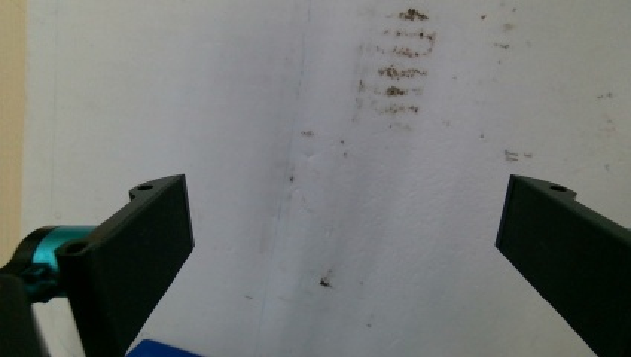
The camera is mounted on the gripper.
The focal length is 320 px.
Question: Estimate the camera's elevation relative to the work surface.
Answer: 8.3 inches.

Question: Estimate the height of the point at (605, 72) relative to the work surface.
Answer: 0.0 inches.

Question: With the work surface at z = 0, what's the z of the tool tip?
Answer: 3.9 inches.

